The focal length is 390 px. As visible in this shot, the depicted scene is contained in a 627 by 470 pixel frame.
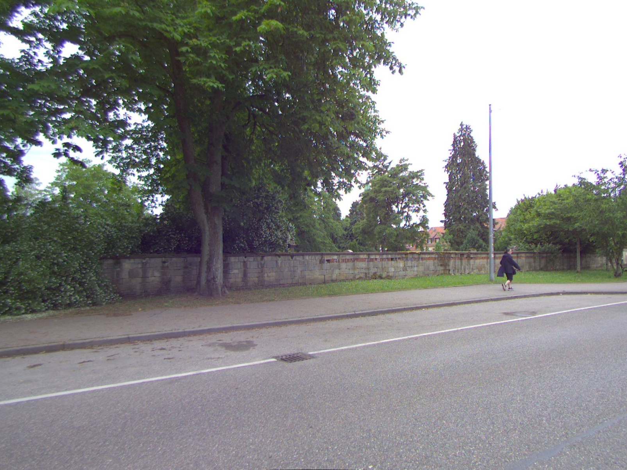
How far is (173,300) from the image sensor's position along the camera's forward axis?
35.5 ft

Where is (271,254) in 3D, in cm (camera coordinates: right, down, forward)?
(-167, 75, 1549)

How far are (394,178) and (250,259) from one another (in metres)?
41.5

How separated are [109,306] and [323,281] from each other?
794 cm

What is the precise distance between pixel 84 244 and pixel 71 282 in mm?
1117

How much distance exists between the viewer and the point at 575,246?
2554cm

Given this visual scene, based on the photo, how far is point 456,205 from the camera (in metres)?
55.0

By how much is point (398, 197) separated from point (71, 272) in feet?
181

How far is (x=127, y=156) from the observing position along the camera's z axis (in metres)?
15.7

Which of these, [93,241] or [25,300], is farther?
[93,241]

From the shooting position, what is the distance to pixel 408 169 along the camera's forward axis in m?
55.0

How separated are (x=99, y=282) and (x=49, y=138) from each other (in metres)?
4.32

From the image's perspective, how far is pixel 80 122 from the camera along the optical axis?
25.3ft

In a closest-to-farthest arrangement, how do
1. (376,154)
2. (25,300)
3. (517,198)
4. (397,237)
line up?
(25,300) < (376,154) < (517,198) < (397,237)

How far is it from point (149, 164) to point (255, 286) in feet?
23.8

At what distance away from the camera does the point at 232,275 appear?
14625 mm

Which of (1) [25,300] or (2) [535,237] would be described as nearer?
(1) [25,300]

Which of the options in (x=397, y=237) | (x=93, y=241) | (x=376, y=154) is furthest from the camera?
(x=397, y=237)

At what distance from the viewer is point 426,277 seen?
58.5 feet

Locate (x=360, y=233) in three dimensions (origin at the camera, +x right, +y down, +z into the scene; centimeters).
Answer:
(722, -28, 5916)

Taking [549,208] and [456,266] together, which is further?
[549,208]

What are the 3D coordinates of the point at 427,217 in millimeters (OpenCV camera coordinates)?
(17920, -2616, 60362)

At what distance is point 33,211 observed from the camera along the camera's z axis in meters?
10.9
